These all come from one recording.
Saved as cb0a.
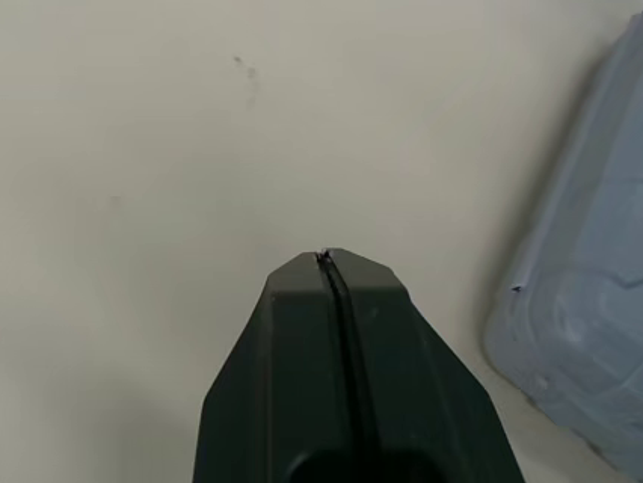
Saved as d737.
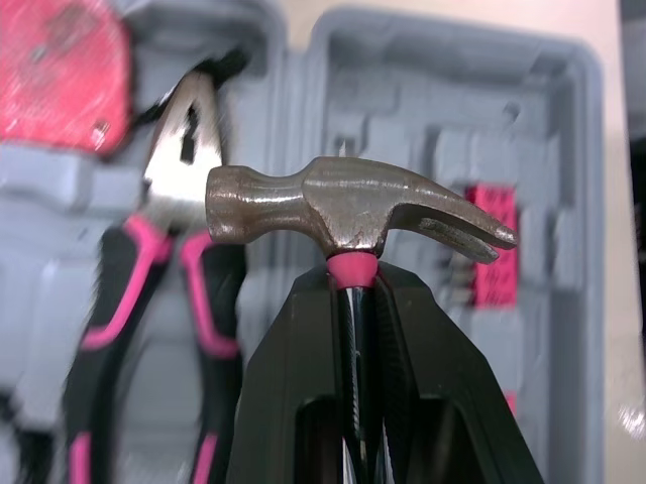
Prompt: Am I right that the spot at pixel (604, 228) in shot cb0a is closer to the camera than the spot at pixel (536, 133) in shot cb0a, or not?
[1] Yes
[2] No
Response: 1

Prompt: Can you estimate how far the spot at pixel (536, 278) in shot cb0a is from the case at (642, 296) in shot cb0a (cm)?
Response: 2.6 centimeters

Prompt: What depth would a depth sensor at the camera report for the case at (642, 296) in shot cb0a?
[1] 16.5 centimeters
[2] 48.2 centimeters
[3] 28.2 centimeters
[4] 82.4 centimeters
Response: 1

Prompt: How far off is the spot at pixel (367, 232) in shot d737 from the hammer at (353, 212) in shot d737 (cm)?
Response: 0.6 centimeters

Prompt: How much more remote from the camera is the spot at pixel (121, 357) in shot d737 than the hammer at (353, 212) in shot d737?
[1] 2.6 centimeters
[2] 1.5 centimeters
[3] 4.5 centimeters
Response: 3

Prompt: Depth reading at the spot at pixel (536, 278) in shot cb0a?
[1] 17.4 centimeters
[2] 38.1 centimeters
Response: 1

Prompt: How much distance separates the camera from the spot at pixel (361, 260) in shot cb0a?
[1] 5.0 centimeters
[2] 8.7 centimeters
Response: 2

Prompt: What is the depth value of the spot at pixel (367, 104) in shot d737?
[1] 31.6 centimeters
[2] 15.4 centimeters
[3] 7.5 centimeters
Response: 2

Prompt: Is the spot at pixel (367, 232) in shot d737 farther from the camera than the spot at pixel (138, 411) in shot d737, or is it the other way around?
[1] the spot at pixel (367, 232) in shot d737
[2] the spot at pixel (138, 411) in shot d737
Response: 2

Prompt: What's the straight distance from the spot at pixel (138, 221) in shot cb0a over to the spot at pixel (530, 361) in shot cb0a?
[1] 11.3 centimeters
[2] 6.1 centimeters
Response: 1

